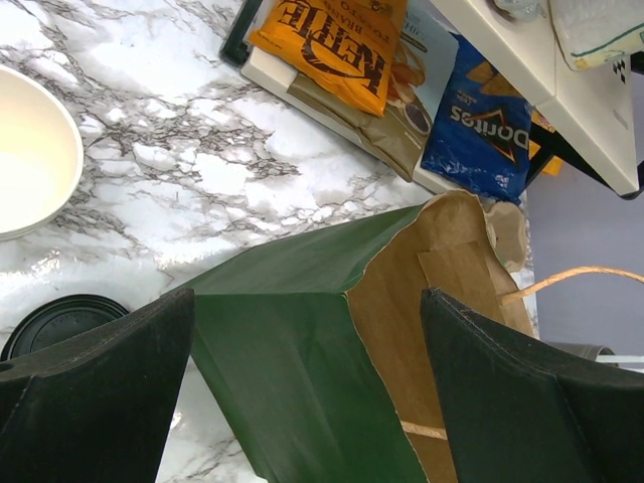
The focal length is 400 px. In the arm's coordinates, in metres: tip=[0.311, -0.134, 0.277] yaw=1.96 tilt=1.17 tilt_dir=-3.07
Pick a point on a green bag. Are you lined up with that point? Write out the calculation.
Green bag: pixel (309, 351)
Spot straight below the gripper: (145, 310)
Error right in the picture ≈ 0.021 m
Error up in the picture ≈ -0.024 m
Picture right, in the arm's axes = (cos(yaw), sin(yaw)) = (cos(1.96), sin(1.96)) = (-0.379, 0.925)
Picture up, in the arm's axes = (-sin(yaw), cos(yaw)) = (-0.925, -0.379)
Move = error right * picture right + error up * picture up = 0.021 * (-0.379, 0.925) + (-0.024) * (-0.925, -0.379) = (0.014, 0.029) m
Goal = tip + move = (0.311, -0.134) + (0.014, 0.029) = (0.325, -0.105) m
Length of the move = sqrt(0.014^2 + 0.029^2) = 0.032 m
Lined up (within 0.02 m)? 0.032 >= 0.02, so no
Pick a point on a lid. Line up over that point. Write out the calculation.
Lid: pixel (65, 317)
Spot straight below the gripper: (145, 310)
Error right in the picture ≈ -0.062 m
Error up in the picture ≈ -0.007 m
Picture right, in the arm's axes = (cos(yaw), sin(yaw)) = (cos(1.96), sin(1.96)) = (-0.379, 0.925)
Picture up, in the arm's axes = (-sin(yaw), cos(yaw)) = (-0.925, -0.379)
Move = error right * picture right + error up * picture up = -0.062 * (-0.379, 0.925) + (-0.007) * (-0.925, -0.379) = (0.030, -0.055) m
Goal = tip + move = (0.311, -0.134) + (0.030, -0.055) = (0.341, -0.189) m
Length of the move = sqrt(0.030^2 + (-0.055)^2) = 0.063 m
Lined up before moving (within 0.02 m)? 0.063 >= 0.02, so no
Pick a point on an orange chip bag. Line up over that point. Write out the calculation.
Orange chip bag: pixel (340, 42)
Spot straight below the gripper: (145, 310)
Error right in the picture ≈ 0.158 m
Error up in the picture ≈ 0.293 m
Picture right, in the arm's axes = (cos(yaw), sin(yaw)) = (cos(1.96), sin(1.96)) = (-0.379, 0.925)
Picture up, in the arm's axes = (-sin(yaw), cos(yaw)) = (-0.925, -0.379)
Move = error right * picture right + error up * picture up = 0.158 * (-0.379, 0.925) + 0.293 * (-0.925, -0.379) = (-0.331, 0.035) m
Goal = tip + move = (0.311, -0.134) + (-0.331, 0.035) = (-0.020, -0.099) m
Length of the move = sqrt((-0.331)^2 + 0.035^2) = 0.333 m
Lined up before moving (within 0.02 m)? 0.333 >= 0.02, so no
